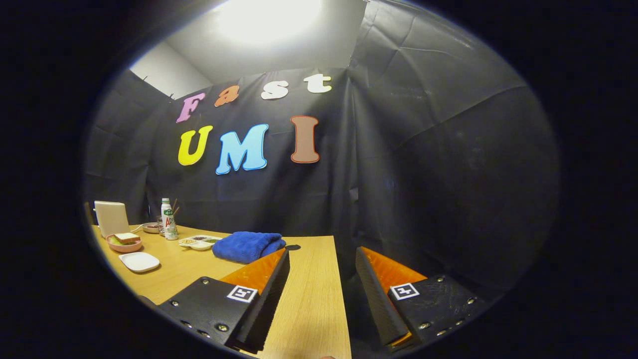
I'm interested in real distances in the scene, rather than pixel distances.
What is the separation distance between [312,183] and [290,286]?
0.629 m

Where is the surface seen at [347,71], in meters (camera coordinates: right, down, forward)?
(0.190, -1.055, 0.989)

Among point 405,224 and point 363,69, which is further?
point 363,69

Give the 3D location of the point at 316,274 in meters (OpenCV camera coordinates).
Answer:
(-0.015, 0.221, 0.307)

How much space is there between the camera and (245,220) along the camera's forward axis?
2.576 ft

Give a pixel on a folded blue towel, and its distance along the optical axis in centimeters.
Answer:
[247,246], 37.9 centimeters

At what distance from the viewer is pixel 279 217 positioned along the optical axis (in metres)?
0.800

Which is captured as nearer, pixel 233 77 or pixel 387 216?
pixel 387 216

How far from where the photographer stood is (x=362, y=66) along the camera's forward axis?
70.5 cm

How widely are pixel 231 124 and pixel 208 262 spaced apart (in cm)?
93.7

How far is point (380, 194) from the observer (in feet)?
2.103

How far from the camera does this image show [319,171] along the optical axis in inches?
33.33

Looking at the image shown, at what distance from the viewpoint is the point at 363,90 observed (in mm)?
733

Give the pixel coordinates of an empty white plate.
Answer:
[139, 261]

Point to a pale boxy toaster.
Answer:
(111, 217)

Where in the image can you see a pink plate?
(124,244)

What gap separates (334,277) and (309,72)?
4.716 feet

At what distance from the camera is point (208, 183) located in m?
0.808

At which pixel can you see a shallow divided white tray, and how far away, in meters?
[199,242], 0.432 meters

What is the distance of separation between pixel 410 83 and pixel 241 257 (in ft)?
2.513

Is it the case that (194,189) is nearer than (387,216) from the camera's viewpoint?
No

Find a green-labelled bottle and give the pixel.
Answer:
[169, 225]

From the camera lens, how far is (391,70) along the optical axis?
44.7 centimetres
